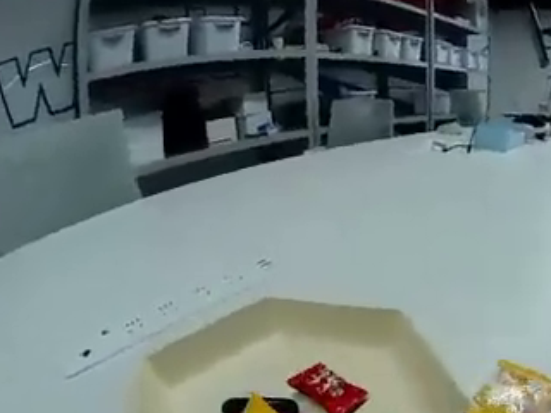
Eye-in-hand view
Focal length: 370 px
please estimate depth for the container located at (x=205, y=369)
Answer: About 24.6 cm.
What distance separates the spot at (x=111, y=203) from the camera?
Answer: About 90.9 cm.
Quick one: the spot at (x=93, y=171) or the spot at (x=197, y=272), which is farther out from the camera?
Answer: The spot at (x=93, y=171).
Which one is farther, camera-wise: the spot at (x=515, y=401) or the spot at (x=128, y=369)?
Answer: The spot at (x=128, y=369).
